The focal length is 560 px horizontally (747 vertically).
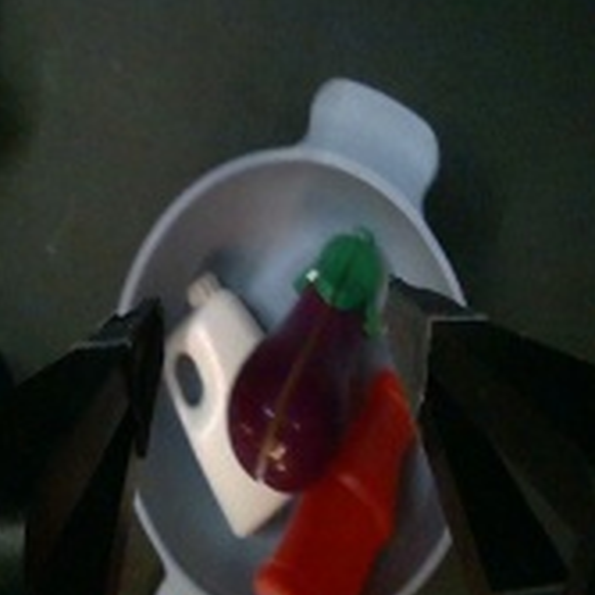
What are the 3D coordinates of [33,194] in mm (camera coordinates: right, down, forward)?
(-114, -33, 231)

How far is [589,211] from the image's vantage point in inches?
8.05

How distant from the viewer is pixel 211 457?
19.7 centimetres

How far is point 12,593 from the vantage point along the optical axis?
0.227 ft

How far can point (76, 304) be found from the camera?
23.4cm

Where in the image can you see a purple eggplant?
(286, 365)

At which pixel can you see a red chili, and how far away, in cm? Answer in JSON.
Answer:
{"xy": [343, 550], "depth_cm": 17.2}

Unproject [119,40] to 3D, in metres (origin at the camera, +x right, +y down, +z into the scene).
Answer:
(-0.073, -0.079, 0.221)

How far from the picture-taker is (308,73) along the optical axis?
0.212m

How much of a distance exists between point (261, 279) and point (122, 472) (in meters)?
0.111

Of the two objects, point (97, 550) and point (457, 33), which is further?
point (457, 33)

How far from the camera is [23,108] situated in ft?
0.750

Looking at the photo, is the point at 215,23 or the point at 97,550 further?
the point at 215,23

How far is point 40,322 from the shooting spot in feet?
0.776

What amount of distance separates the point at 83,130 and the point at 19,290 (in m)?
0.061

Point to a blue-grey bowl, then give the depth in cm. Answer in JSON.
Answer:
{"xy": [383, 151], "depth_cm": 20.2}

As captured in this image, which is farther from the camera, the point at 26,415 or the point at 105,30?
the point at 105,30

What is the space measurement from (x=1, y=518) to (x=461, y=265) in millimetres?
176

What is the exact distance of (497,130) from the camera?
0.675 feet

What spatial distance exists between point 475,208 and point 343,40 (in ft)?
0.221
